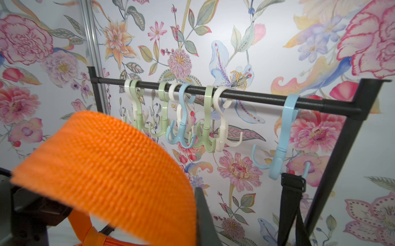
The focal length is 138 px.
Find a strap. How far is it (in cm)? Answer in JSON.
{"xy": [107, 159], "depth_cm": 5.6}
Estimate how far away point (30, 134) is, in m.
0.53
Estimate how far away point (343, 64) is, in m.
0.30
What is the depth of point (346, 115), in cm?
19.2
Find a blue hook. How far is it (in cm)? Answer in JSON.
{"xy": [282, 144], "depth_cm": 23.3}
